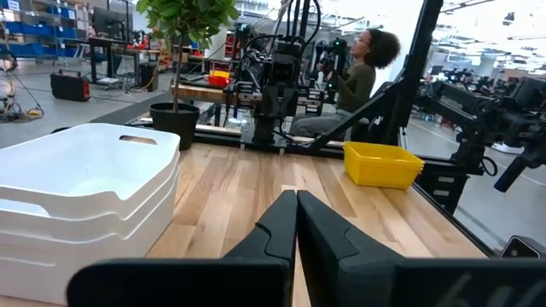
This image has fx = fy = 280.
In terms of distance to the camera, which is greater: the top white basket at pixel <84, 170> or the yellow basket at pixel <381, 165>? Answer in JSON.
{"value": "yellow basket"}
